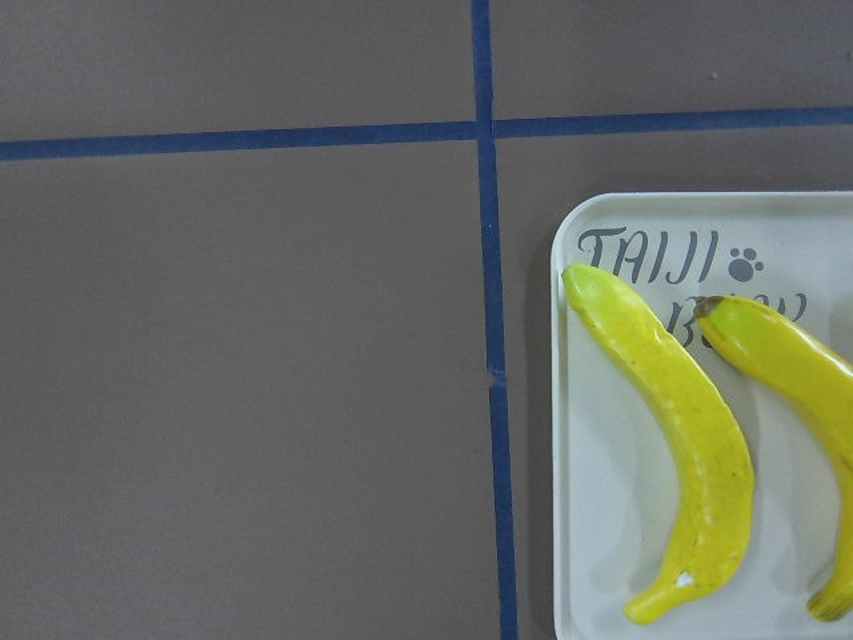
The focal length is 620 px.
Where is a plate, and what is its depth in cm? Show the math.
Location: (777, 250)
Opposite edges: (553, 416), (793, 416)
Size in the image = 793 - 553 = 240 px
Real size ≈ 13.9 cm
Distance from the camera = focal length × real size / size in the image = 620 × 13.9 / 240 = 35.9 cm
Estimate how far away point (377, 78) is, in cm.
33.4
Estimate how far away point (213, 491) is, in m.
0.342
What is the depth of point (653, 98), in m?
0.340
